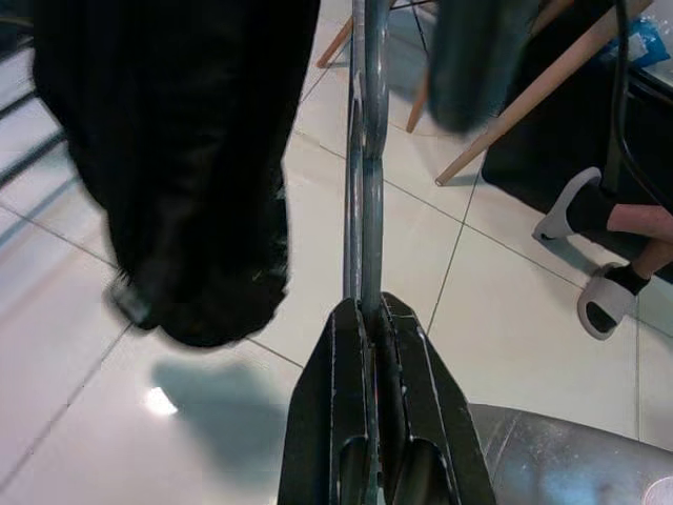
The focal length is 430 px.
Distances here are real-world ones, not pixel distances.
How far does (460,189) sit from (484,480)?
4.202 feet

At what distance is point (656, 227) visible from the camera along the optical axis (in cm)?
92.0

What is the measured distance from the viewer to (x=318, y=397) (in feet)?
0.236

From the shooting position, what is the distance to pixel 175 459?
74.5 cm

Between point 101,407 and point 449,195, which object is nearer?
point 101,407

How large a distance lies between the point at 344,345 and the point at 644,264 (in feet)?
4.198

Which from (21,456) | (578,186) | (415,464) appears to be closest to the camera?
(415,464)

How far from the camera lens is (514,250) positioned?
1218 mm

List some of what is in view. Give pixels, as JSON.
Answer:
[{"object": "wire", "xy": [364, 158]}]

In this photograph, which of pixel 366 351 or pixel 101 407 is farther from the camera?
pixel 101 407

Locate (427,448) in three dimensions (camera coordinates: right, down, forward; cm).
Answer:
(1.4, 3.0, 6.4)

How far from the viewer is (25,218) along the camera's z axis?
84.4 cm

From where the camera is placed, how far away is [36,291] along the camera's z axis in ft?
2.599

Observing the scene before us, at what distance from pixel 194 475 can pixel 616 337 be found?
3.705 feet

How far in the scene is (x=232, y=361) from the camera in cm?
84.5

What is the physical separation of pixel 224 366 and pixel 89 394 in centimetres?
23.4

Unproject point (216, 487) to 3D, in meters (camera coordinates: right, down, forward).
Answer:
(-0.213, 0.416, 0.744)

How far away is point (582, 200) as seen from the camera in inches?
40.38
